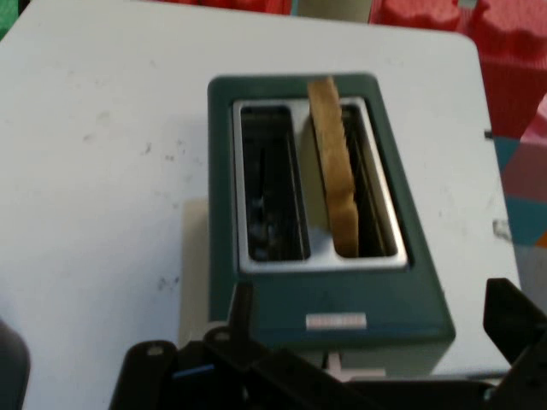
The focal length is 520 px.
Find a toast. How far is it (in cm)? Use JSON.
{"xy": [333, 163], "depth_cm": 27.6}
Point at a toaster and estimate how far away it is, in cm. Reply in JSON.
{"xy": [410, 283], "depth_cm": 28.1}
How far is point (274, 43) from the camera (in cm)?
69.2
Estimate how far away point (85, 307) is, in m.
0.450
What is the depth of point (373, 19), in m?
0.911
